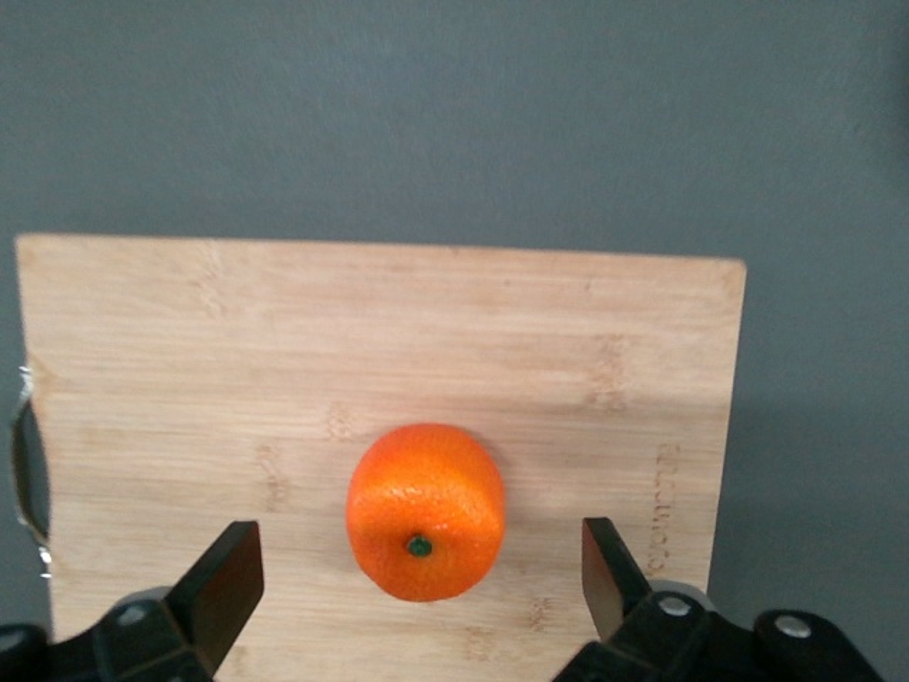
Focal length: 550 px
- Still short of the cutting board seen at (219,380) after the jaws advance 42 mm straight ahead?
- yes
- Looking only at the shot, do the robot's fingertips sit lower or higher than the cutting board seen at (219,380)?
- The robot's fingertips are lower in the shot.
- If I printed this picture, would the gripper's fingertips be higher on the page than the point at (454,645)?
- Yes.
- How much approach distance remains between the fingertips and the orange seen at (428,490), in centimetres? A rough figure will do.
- 4 cm in the pointing direction.
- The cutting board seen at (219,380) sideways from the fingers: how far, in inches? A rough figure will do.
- Something like 4 in to the left.
